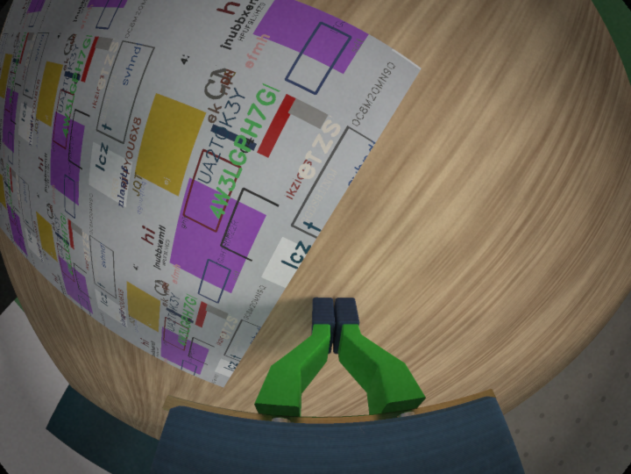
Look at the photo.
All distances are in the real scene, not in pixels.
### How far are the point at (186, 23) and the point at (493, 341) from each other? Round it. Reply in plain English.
Approximately 9 in.

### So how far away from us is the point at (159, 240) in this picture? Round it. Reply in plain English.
Around 3 in.

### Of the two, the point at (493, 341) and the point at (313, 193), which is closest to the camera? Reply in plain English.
The point at (313, 193), by the look of it.

